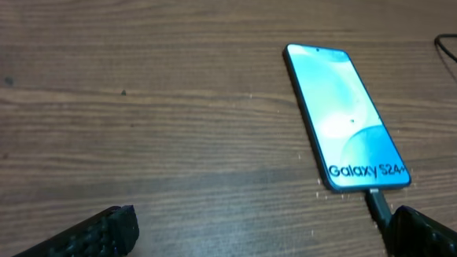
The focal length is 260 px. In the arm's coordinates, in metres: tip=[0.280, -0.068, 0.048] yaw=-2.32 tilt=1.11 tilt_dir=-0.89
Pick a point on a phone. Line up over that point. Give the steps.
Phone: pixel (359, 160)
Going straight down, the gripper lands at: (222, 253)
Offset right in the image ≈ 0.099 m
Offset up in the image ≈ 0.069 m
Image right, in the arm's axes = (cos(yaw), sin(yaw)) = (cos(-2.32), sin(-2.32)) = (-0.681, -0.732)
Image up, in the arm's axes = (-sin(yaw), cos(yaw)) = (0.732, -0.681)
Move = offset right * image right + offset up * image up = 0.099 * (-0.681, -0.732) + 0.069 * (0.732, -0.681) = (-0.017, -0.119) m
New position = tip + move = (0.280, -0.068) + (-0.017, -0.119) = (0.263, -0.187) m
Distance to move = sqrt((-0.017)^2 + (-0.119)^2) = 0.120 m
Already lined up (within 0.02 m)? 0.120 >= 0.02, so no
